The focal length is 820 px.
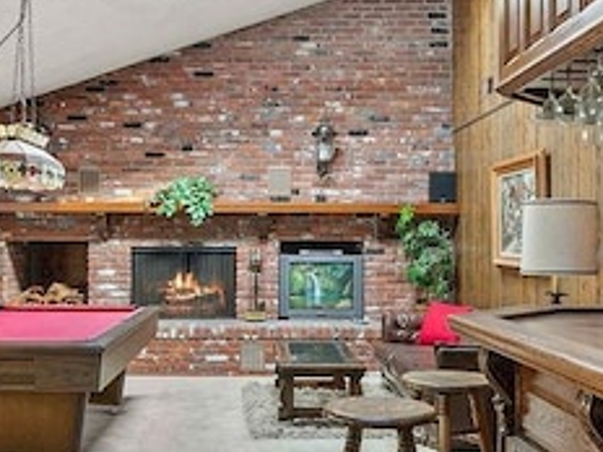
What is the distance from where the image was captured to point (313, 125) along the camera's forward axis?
781cm

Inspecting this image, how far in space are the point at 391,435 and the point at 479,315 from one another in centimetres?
312

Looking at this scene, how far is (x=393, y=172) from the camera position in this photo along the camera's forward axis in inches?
309

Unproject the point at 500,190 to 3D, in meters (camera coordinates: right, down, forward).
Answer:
(1.51, -0.26, 6.36)

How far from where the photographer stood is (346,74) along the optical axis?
7854mm

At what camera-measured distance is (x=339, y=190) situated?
777 centimetres

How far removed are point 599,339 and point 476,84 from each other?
215 inches

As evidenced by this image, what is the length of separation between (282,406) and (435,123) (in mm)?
3491

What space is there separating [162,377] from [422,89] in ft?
11.9

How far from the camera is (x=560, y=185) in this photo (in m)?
5.23

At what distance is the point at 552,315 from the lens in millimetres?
2464

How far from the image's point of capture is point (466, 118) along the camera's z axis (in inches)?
291

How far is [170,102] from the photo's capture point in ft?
25.5

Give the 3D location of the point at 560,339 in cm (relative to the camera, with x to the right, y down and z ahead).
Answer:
(57, 25, 186)

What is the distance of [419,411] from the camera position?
103 inches

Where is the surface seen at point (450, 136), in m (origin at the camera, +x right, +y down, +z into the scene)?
(1.40, -0.84, 7.85)

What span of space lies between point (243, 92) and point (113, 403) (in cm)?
326

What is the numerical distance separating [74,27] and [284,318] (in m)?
3.25
